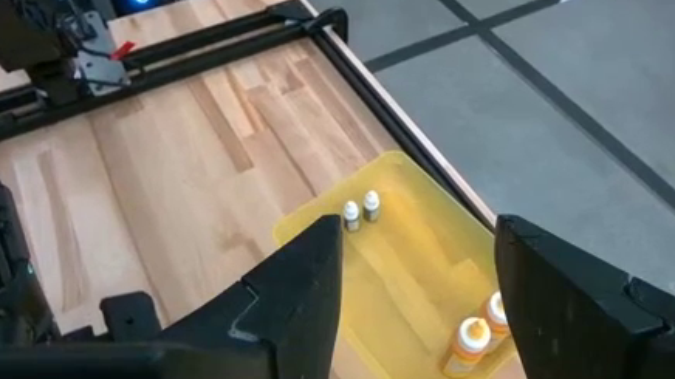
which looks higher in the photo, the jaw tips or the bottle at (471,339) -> The jaw tips are higher in the photo.
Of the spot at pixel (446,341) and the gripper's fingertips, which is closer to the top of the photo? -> The gripper's fingertips are nearer the top of the photo than the spot at pixel (446,341).
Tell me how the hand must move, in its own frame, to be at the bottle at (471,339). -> The fingertips need to go 6.8 centimetres to the right, 24.9 centimetres down and 25.8 centimetres forward.
